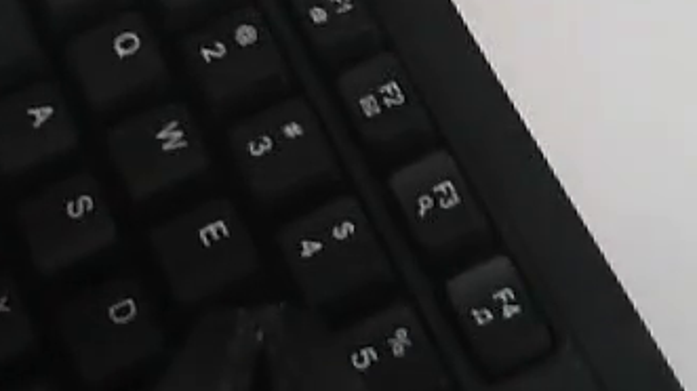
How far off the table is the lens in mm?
186
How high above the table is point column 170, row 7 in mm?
19
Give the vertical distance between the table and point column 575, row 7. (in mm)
0
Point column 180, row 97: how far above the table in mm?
18
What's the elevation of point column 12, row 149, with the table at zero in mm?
18
